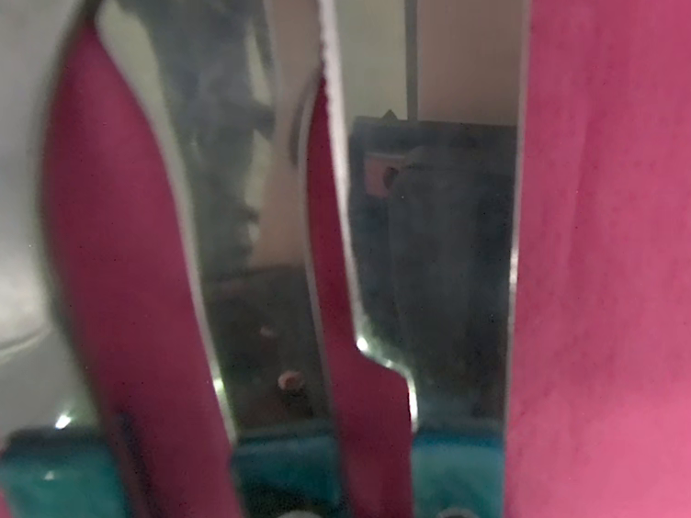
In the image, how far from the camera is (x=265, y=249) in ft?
0.22

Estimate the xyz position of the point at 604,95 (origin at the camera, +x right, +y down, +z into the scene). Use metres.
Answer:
(0.027, -0.016, 0.061)

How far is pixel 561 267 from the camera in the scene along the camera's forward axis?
71 millimetres

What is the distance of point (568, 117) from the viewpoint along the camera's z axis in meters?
0.06

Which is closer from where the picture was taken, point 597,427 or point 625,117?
point 625,117

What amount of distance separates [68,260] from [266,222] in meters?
0.02

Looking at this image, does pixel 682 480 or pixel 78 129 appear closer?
pixel 78 129

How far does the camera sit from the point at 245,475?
7.6 centimetres

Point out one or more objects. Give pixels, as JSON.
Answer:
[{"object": "knife", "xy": [428, 37]}]

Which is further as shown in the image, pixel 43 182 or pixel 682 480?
pixel 682 480

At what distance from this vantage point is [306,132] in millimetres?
61

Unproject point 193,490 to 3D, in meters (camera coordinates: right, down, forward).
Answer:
(-0.018, 0.028, 0.086)

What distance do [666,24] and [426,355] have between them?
1.66 inches

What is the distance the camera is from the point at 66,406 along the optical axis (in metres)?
0.07

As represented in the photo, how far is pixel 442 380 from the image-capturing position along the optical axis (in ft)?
0.24

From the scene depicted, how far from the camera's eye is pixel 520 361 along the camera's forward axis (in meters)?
0.08

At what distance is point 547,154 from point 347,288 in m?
0.03
